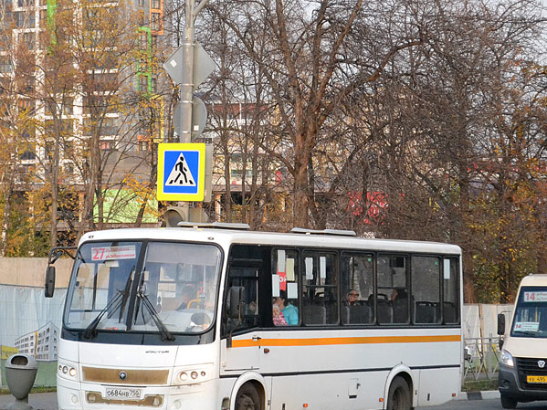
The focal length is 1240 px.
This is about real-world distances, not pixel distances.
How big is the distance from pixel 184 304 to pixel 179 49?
6933 mm

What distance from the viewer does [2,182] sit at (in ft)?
207

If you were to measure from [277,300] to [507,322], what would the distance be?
19370mm

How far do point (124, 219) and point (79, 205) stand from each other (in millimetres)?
16470

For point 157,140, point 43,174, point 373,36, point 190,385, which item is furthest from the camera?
point 43,174

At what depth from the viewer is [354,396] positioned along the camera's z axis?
17567mm

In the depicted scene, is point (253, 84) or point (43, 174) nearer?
point (253, 84)

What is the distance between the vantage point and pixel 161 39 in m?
35.7

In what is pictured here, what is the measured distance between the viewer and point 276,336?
16.2 m

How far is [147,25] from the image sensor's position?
3099 cm

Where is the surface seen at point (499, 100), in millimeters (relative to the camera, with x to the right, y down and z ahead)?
(5724, -2642, 31623)

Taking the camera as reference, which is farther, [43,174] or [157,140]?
[43,174]

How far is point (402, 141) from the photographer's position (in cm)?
2833

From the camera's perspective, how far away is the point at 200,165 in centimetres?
1978

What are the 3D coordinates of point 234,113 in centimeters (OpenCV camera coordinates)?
(-106, -245, 3327)

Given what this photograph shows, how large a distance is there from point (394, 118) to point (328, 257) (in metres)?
10.9

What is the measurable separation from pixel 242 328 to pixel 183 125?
18.4ft

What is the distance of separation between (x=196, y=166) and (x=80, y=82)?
34408mm

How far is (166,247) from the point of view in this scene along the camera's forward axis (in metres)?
15.7

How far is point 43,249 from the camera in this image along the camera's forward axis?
63.8 meters

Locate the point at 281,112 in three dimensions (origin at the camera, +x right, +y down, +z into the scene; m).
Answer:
(0.19, -2.13, 28.65)

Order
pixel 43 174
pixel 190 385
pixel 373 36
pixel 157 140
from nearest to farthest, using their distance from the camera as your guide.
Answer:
1. pixel 190 385
2. pixel 373 36
3. pixel 157 140
4. pixel 43 174

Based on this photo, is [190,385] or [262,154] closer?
[190,385]
